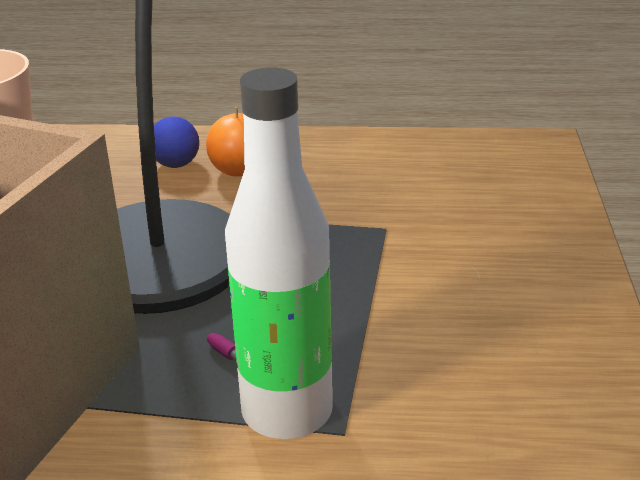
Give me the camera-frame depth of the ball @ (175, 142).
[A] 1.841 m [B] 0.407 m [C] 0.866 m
C
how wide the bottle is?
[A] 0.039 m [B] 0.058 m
B
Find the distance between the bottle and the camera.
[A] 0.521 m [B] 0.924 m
A
